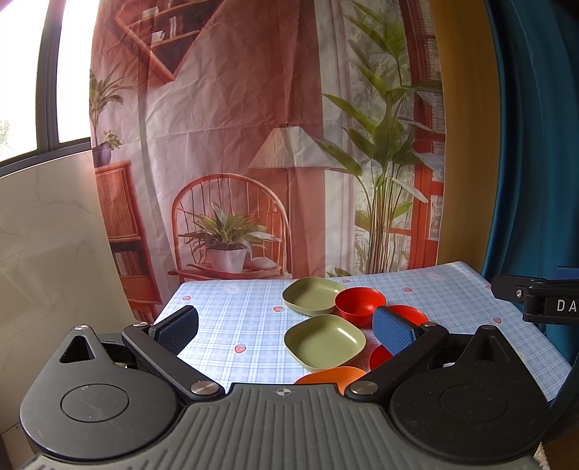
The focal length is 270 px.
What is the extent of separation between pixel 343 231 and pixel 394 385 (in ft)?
2.547

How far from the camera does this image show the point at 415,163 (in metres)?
0.702

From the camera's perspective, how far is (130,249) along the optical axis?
3.028 feet

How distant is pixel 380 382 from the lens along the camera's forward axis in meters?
0.062

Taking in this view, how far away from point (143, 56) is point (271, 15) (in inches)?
16.90

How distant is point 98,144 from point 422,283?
1.167 m

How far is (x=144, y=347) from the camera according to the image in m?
0.075

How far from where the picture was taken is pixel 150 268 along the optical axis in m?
0.948

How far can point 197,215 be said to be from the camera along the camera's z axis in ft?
2.756

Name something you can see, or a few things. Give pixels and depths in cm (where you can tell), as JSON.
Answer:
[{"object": "printed room-scene curtain", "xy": [253, 145], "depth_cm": 73.9}, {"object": "marble wall panel", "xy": [47, 235]}, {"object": "table", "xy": [225, 317], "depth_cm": 62.9}, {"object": "orange dish", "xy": [331, 376], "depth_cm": 41.5}]

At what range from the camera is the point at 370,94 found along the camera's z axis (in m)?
0.644

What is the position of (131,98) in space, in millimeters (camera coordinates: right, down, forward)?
(-504, -472, 697)

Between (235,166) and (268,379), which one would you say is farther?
(235,166)

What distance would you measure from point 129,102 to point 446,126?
3.293 feet

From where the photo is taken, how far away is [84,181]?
885 millimetres

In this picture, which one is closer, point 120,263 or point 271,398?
point 271,398

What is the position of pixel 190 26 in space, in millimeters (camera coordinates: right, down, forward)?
(-289, -662, 597)

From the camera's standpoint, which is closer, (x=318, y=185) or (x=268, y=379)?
(x=268, y=379)
